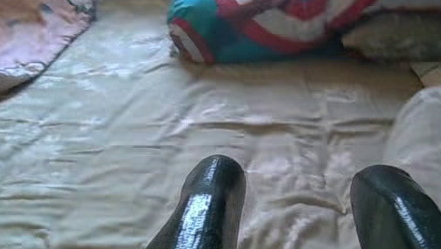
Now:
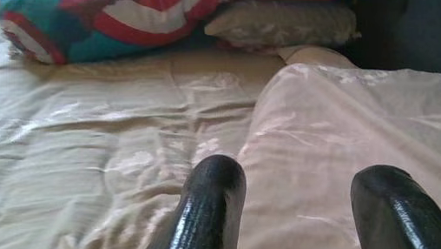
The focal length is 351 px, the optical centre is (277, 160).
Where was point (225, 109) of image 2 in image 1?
[357, 123]
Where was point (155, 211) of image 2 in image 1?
[296, 220]
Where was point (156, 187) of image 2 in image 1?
[296, 196]
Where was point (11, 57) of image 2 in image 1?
[170, 55]
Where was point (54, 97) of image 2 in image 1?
[205, 96]
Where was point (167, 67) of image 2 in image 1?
[301, 74]
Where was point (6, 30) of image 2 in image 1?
[172, 32]
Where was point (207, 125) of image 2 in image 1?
[339, 139]
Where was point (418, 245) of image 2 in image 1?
on the gripper
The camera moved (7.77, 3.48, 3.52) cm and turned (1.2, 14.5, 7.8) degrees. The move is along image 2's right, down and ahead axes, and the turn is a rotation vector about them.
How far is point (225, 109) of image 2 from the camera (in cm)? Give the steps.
In image 1: (357, 123)
Lens distortion: small
With the camera's turn undone = (357, 123) rotated by (-1.2, -14.5, -7.8) degrees = (262, 127)
Parallax in x = 262 - 225 = 37 px
Pixels from centre = 262 - 277 = -15 px
Depth = (focal length * move right - pixels from centre * move ahead) / parallax = (351 * 7.77 - (-15) * 3.52) / 37 = (2727.27 - (-52.8)) / 37 = 2780.07 / 37 = 75.1 cm
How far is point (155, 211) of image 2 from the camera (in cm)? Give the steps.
In image 1: (296, 220)
Lens distortion: small
With the camera's turn undone = (296, 220) rotated by (-1.2, -14.5, -7.8) degrees = (215, 232)
Parallax in x = 215 - 155 = 60 px
Pixels from centre = 215 - 277 = -62 px
Depth = (focal length * move right - pixels from centre * move ahead) / parallax = (351 * 7.77 - (-62) * 3.52) / 60 = (2727.27 - (-218.24)) / 60 = 2945.51 / 60 = 49.1 cm
